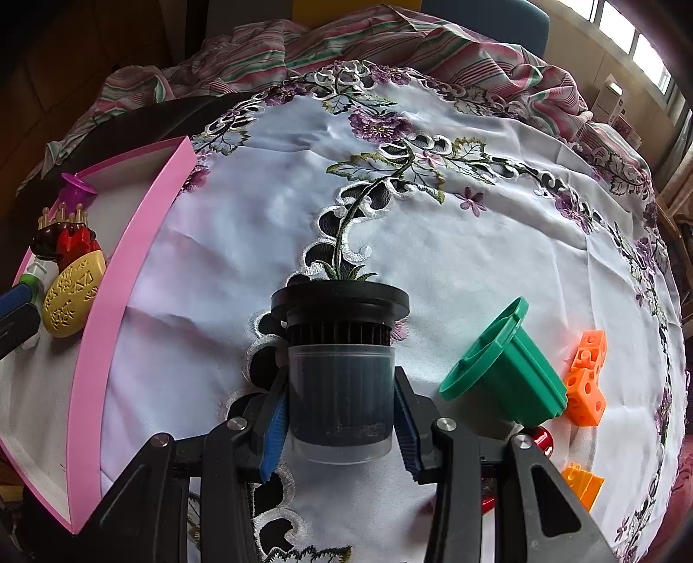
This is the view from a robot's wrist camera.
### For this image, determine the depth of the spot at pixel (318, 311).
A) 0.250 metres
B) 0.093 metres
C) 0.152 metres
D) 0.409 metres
B)

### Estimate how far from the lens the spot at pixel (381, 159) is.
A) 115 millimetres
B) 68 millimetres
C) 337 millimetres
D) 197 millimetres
D)

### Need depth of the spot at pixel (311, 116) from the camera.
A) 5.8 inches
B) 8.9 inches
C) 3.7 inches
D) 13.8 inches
B)

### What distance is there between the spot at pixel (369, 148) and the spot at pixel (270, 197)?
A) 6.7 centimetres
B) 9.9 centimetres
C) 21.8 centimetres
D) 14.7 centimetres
B)

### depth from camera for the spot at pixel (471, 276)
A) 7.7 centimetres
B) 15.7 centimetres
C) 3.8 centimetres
B)

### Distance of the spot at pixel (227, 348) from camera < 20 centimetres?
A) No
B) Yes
B)

